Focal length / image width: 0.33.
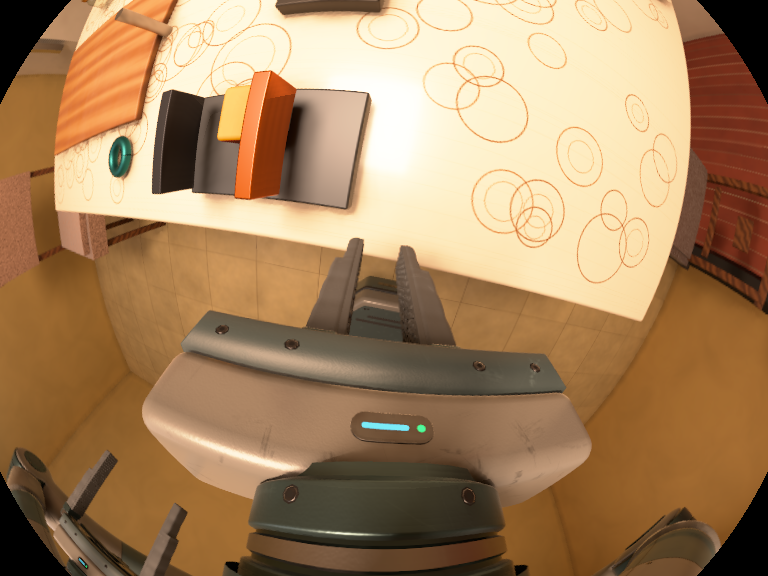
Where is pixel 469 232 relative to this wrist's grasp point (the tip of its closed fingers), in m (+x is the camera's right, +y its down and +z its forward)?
(0.103, -0.038, 0.077)

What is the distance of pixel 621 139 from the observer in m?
0.20

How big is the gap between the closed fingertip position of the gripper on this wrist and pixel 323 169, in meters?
0.12

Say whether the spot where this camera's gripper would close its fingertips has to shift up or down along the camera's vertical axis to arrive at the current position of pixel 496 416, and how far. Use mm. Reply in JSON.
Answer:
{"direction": "down", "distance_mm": 61}

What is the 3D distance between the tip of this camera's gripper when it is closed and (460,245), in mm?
128

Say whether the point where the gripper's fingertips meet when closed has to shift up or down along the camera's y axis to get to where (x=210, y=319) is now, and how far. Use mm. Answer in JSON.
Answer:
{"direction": "down", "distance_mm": 37}

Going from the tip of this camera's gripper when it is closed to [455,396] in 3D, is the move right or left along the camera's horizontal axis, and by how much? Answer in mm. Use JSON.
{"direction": "right", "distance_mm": 23}

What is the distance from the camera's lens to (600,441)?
1324 millimetres

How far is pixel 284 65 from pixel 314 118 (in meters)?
0.10

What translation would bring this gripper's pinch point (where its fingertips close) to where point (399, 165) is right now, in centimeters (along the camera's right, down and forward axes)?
(2.0, -10.8, 5.2)

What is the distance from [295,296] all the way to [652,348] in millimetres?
2470

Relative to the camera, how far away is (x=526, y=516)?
54.02 inches

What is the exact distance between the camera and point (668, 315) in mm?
1008

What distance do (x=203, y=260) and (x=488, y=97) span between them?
1482mm

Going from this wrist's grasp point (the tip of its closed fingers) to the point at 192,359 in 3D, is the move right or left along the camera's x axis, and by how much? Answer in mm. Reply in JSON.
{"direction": "left", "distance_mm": 49}

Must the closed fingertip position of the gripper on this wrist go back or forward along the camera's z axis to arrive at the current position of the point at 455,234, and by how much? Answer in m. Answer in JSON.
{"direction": "forward", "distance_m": 0.079}

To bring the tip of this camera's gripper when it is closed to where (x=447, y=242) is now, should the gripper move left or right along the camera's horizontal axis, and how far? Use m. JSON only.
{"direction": "right", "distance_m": 0.077}

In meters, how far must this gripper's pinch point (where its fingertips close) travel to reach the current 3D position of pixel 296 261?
1.03

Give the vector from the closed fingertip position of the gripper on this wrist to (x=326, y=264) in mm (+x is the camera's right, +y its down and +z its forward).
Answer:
(-259, -81, 941)

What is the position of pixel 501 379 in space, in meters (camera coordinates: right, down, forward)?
(0.037, 0.029, 0.072)
